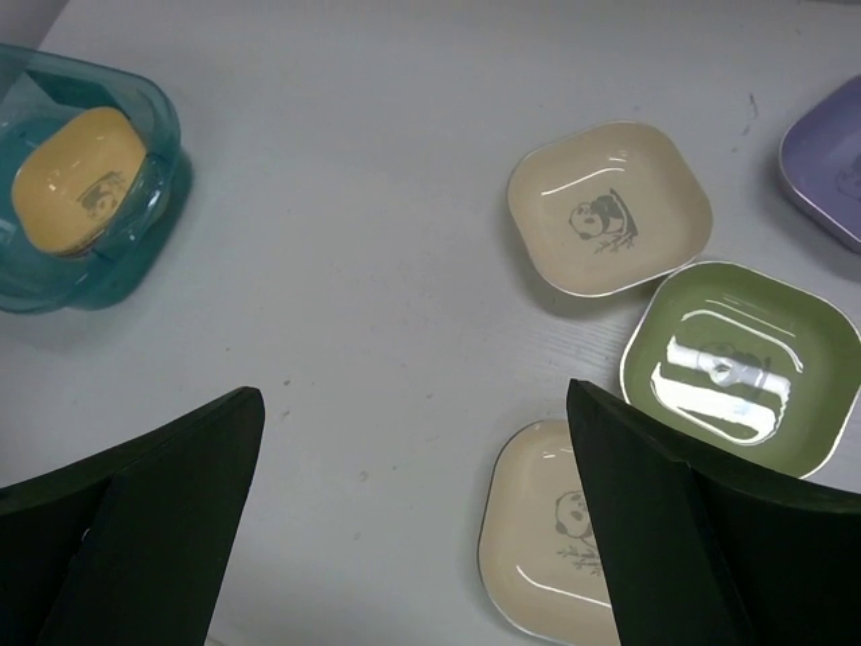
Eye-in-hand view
For the panda drawing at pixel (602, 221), the stationary target, which direction must the green plate at pixel (740, 357) be moved horizontally in the image?

left

vertically in the picture, does the panda drawing go down or up to reach the green plate at pixel (740, 357)?

down

Is the width of the panda drawing too great for fingers that open to 90 mm?

no

